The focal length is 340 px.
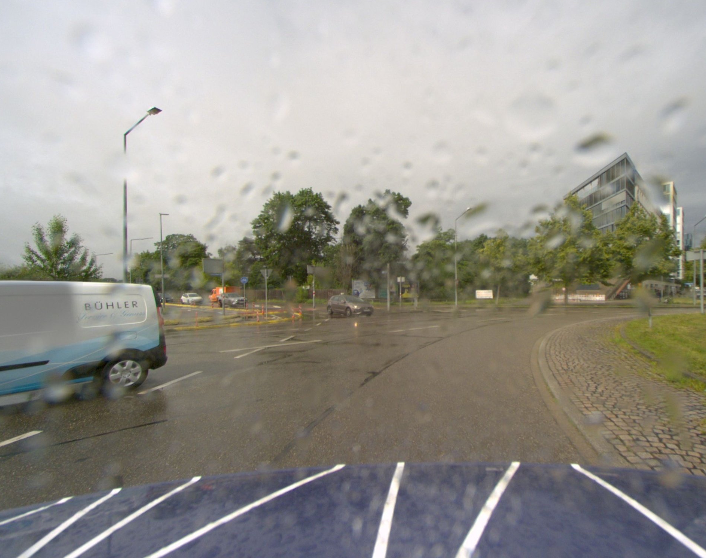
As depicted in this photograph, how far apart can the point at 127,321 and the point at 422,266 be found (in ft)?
189

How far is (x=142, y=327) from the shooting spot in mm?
6270

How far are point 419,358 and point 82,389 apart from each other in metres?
6.20

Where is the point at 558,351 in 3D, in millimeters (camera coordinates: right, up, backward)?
(5308, -1846, -7985)

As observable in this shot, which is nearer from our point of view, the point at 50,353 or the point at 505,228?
the point at 50,353

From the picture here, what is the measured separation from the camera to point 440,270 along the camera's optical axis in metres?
55.7

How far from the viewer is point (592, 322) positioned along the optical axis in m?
14.6

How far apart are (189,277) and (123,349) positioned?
245ft

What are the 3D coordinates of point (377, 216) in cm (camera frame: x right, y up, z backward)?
(372, 829, -4588)

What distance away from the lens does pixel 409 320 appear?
19271mm

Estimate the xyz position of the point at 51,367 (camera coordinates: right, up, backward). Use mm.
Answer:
(-4217, -1280, -5499)

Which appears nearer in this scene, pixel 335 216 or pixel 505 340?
pixel 505 340

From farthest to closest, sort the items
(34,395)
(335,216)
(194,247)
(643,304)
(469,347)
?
(194,247)
(335,216)
(643,304)
(469,347)
(34,395)

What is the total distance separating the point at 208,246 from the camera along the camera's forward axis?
79.3 metres

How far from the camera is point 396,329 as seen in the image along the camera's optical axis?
14.8 m

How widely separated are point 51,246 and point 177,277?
179ft

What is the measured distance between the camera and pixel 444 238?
72.3 meters

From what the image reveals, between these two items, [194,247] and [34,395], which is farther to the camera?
[194,247]

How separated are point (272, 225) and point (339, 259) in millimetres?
15763

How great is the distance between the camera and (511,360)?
744 centimetres

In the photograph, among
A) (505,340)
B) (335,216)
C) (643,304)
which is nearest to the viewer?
(505,340)

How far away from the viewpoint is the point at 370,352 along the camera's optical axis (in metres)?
9.36

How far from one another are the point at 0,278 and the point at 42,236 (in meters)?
3.32
